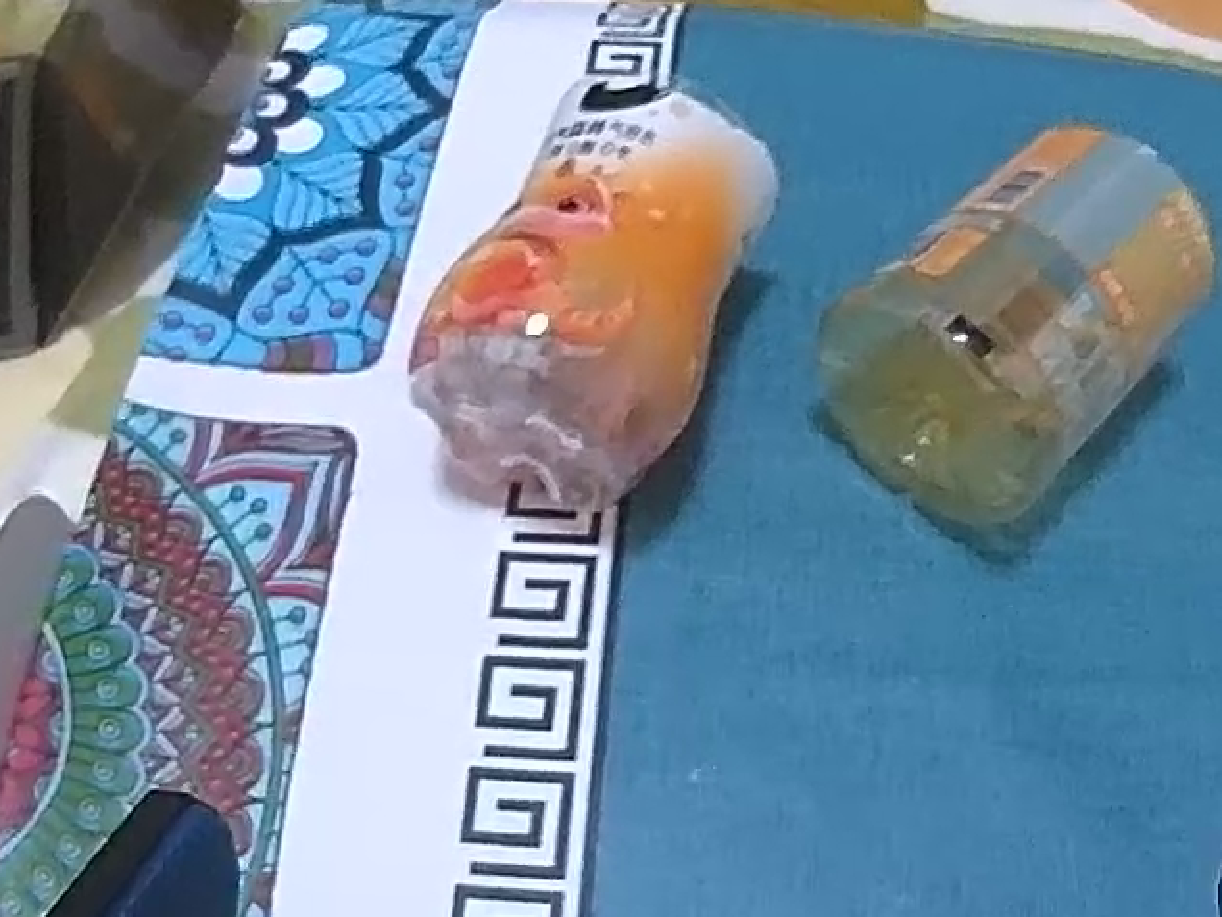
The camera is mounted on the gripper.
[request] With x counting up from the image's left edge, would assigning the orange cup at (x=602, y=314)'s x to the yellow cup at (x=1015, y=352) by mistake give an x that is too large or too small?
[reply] too small
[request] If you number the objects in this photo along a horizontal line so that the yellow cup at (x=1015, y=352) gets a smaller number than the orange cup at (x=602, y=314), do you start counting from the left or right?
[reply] right
